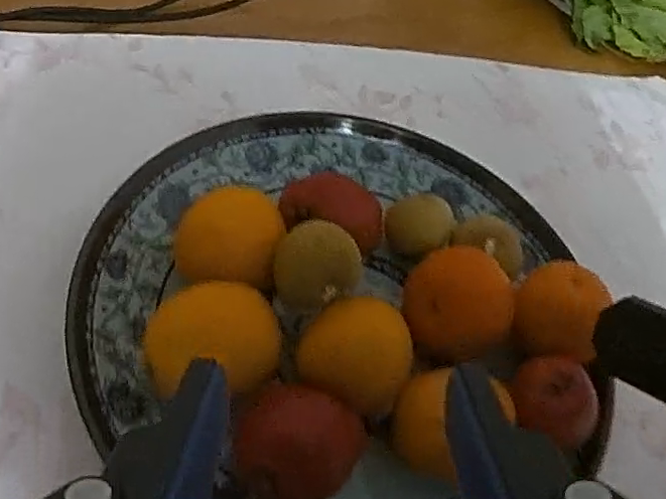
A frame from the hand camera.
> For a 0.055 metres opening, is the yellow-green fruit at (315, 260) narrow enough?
yes
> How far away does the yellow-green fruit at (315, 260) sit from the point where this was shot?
16.8 centimetres
